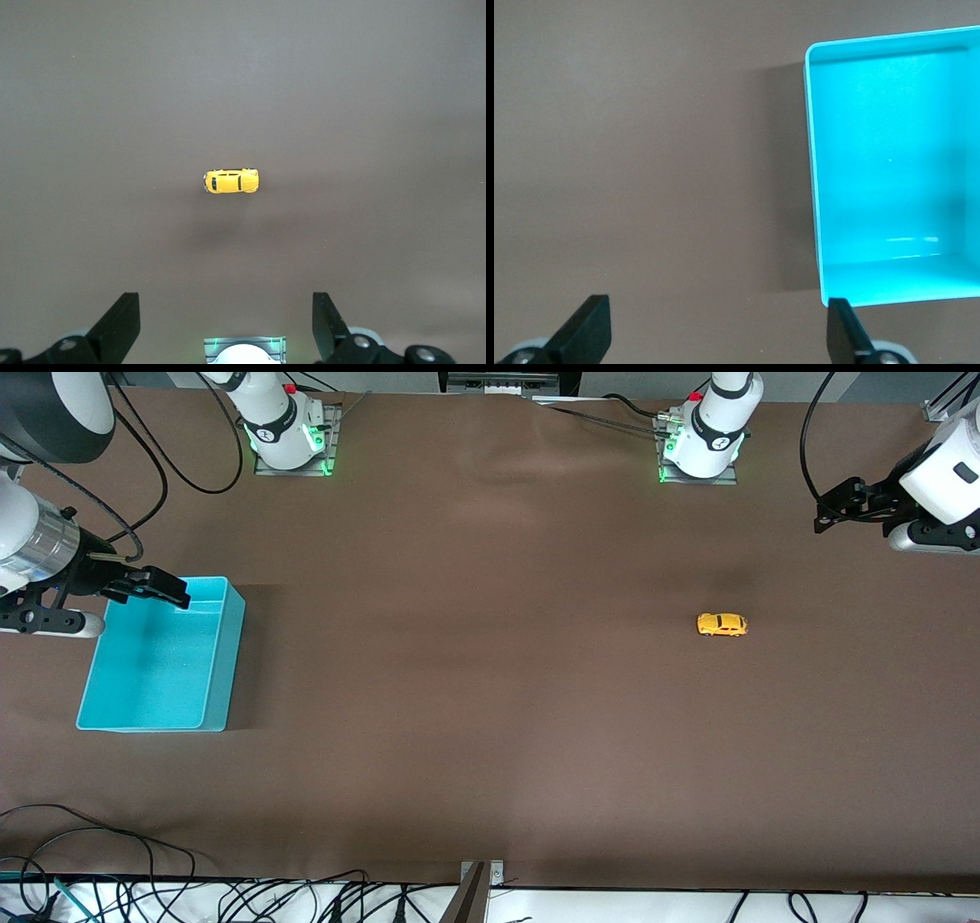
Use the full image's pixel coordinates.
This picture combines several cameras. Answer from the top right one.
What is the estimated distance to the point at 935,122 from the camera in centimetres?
50.3

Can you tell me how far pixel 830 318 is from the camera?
0.463 feet

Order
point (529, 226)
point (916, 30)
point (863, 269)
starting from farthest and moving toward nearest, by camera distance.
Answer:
point (529, 226) > point (863, 269) > point (916, 30)

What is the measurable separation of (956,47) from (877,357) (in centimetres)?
50.5

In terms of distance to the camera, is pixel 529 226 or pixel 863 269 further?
pixel 529 226

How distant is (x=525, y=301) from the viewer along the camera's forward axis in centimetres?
60.2

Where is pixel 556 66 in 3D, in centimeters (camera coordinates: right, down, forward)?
(-25.3, -16.2, 51.7)

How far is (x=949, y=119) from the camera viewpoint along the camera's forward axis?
1.644ft

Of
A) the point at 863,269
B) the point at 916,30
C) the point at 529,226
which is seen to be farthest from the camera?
the point at 529,226

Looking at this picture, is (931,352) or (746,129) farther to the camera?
(931,352)

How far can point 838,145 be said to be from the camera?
0.518m

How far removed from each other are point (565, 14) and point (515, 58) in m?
0.096

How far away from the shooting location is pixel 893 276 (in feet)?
1.663

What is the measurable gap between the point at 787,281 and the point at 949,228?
251 mm

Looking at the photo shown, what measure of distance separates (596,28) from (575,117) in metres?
0.127

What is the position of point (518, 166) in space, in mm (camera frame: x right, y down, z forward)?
(-323, -24, 552)

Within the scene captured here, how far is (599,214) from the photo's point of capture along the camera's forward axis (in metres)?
0.562

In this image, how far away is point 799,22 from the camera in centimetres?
48.6

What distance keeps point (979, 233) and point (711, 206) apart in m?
0.375

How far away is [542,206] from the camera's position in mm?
564

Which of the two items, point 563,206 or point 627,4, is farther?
point 563,206

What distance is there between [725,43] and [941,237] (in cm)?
41.9

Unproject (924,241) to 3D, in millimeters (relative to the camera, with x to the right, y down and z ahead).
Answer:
(277, 89, 542)
